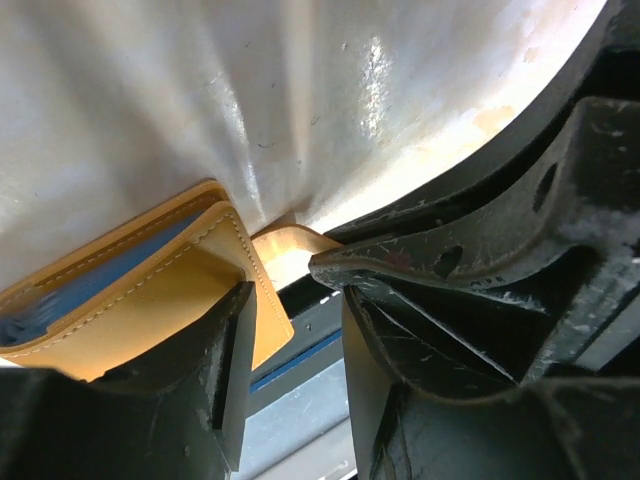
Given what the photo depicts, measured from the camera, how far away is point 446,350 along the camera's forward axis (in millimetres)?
135

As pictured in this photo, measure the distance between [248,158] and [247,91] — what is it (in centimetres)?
2.3

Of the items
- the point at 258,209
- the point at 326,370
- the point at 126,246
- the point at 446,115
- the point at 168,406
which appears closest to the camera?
the point at 168,406

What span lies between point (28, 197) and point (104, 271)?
0.099 ft

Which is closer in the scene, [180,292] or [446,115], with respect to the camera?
[180,292]

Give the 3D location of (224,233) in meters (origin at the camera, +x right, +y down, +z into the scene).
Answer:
(-0.028, -0.002, 0.124)

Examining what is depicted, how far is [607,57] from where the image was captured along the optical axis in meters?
0.069

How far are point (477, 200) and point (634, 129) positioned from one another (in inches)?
1.86

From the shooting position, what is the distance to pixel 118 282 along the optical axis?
4.59 inches

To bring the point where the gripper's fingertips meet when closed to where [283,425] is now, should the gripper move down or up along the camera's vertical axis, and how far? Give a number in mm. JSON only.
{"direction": "down", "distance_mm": 159}

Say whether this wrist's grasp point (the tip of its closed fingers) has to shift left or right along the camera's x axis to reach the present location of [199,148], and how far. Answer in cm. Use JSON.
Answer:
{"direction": "left", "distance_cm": 2.3}

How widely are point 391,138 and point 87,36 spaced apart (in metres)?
0.109

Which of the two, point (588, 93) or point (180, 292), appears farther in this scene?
point (180, 292)

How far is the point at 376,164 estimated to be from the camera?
170 millimetres

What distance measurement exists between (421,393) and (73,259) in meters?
0.098

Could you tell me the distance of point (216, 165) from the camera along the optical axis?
122 millimetres

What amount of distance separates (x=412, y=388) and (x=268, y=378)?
0.768 ft

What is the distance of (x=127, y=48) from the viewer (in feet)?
0.274

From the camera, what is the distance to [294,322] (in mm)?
244

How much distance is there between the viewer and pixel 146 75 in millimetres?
90

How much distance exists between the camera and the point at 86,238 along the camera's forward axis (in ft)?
0.373

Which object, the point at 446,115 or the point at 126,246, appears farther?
the point at 446,115

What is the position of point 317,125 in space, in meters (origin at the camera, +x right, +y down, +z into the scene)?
(-0.001, -0.035, 0.133)

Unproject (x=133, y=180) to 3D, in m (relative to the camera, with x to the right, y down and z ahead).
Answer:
(-0.048, -0.015, 0.108)

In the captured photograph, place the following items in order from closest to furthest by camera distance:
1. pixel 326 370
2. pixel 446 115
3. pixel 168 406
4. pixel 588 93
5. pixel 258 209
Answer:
pixel 168 406
pixel 588 93
pixel 258 209
pixel 446 115
pixel 326 370

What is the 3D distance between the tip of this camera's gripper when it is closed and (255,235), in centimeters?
2.7

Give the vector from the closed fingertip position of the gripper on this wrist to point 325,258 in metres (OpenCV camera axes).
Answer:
(0.010, -0.013, 0.001)
